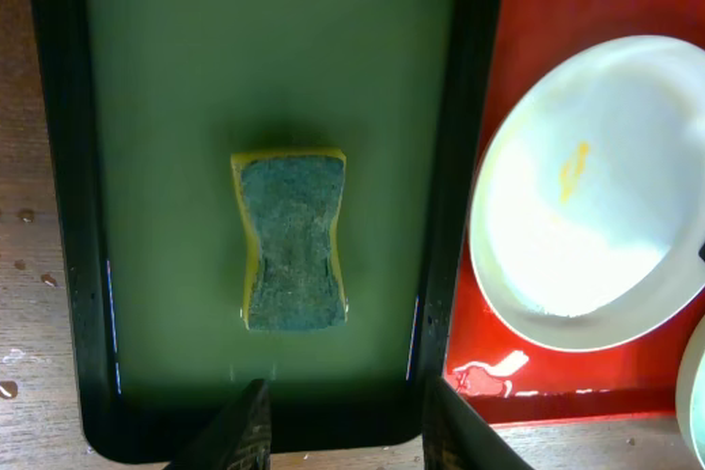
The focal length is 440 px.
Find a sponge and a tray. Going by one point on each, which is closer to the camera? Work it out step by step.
Sponge: pixel (287, 181), depth ≈ 21.1 cm
Tray: pixel (529, 385), depth ≈ 31.0 cm
Comparison: 21.1 < 31.0
Answer: sponge
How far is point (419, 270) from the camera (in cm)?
26.5
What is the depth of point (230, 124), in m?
0.222
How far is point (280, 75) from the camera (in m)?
0.219
